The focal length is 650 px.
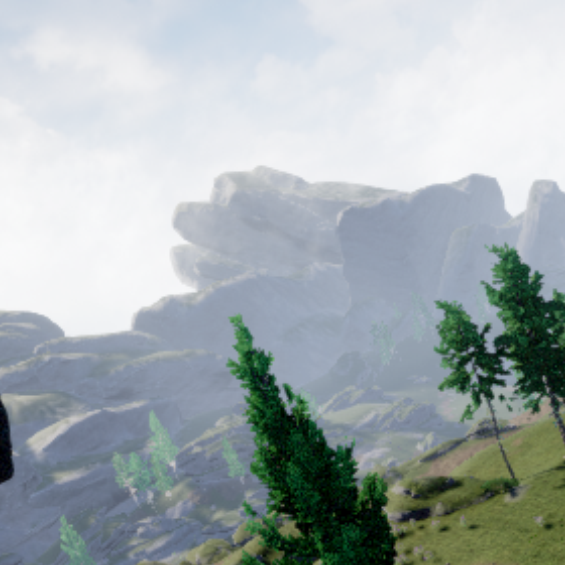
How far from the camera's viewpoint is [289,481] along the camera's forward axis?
32.9 feet

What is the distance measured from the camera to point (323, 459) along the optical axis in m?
10.6

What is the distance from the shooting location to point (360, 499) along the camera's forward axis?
11.4 meters

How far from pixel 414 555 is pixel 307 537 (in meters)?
26.9

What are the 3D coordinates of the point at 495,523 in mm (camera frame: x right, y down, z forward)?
(11661, 13026, 33561)

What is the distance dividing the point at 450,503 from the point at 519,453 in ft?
33.1

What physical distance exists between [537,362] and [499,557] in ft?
37.8

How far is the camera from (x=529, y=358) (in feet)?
122

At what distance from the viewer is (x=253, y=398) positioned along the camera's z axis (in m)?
11.1

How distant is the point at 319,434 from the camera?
34.9ft

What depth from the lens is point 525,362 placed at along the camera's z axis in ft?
124

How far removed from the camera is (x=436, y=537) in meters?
35.0

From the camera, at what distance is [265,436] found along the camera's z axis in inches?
428

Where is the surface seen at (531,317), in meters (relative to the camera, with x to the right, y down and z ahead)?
(15.19, 2.15, 37.25)

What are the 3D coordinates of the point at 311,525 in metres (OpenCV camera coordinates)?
(0.59, 4.19, 11.10)
